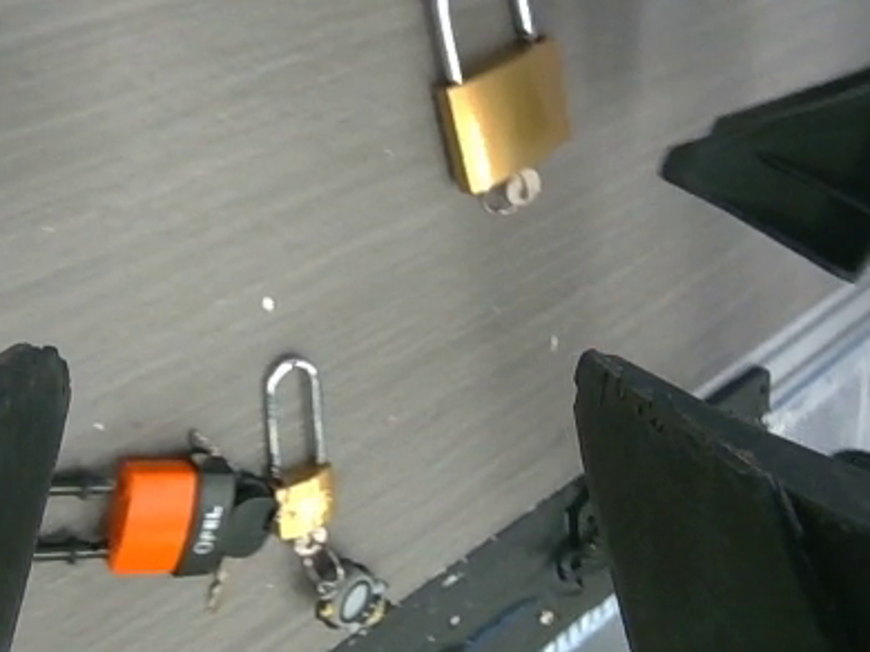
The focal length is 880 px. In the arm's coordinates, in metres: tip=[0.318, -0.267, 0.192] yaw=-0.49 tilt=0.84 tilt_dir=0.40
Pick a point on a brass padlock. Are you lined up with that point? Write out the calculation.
Brass padlock: pixel (304, 492)
Spot straight below the gripper: (16, 197)
Error right in the picture ≈ 0.107 m
Error up in the picture ≈ -0.139 m
Picture right, in the arm's axes = (cos(yaw), sin(yaw)) = (cos(-0.49), sin(-0.49)) = (0.882, -0.471)
Picture up, in the arm's axes = (-sin(yaw), cos(yaw)) = (0.471, 0.882)
Move = error right * picture right + error up * picture up = 0.107 * (0.882, -0.471) + (-0.139) * (0.471, 0.882) = (0.029, -0.173) m
Goal = tip + move = (0.318, -0.267) + (0.029, -0.173) = (0.347, -0.440) m
Length of the move = sqrt(0.029^2 + (-0.173)^2) = 0.175 m
Lined up (within 0.02 m)? 0.175 >= 0.02, so no
